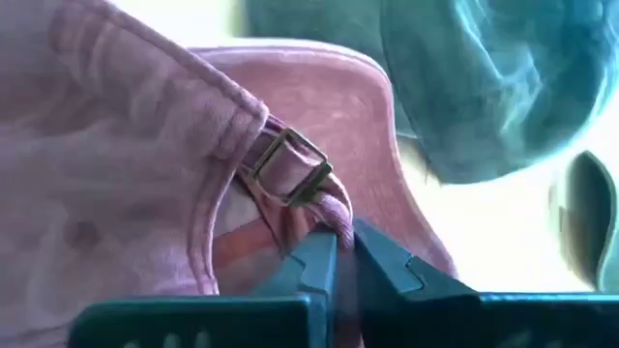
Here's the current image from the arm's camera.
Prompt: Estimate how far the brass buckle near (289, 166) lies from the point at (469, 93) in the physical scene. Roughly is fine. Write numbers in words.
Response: Fourteen centimetres

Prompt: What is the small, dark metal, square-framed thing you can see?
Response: It's a buckle on a strap.

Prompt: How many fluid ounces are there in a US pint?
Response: There are 16 US fluid ounces in a US pint.

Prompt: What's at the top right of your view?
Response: Teal fabric, probably a cap

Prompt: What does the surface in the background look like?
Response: A bright, whitish surface

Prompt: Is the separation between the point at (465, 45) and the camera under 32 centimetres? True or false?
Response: True

